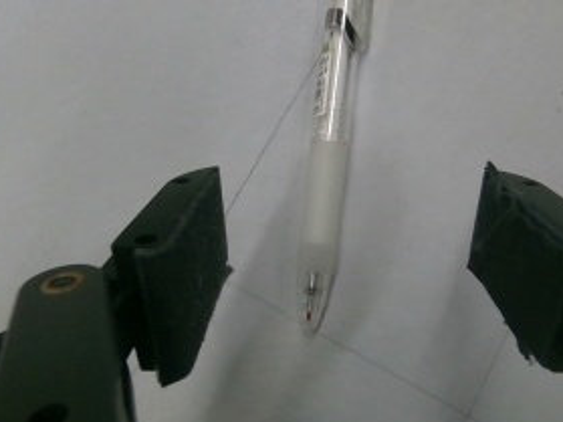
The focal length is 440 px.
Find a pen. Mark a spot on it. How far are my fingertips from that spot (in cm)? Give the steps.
Where the fingertips would meet: at (340, 223), depth ≈ 10.8 cm
Pen: at (319, 255), depth ≈ 13.2 cm
Ahead = object depth - fingertip depth = 13.2 - 10.8 = 2.4 cm
Right of the fingertips ≈ -0.5 cm
Down from the fingertips ≈ 0.8 cm
Total distance = sqrt(ahead^2 + right^2 + down^2) = sqrt(2.4^2 + (-0.5)^2 + 0.8^2) = 2.6 cm
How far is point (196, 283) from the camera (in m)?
0.09
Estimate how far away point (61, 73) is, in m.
0.14
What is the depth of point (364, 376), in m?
0.13
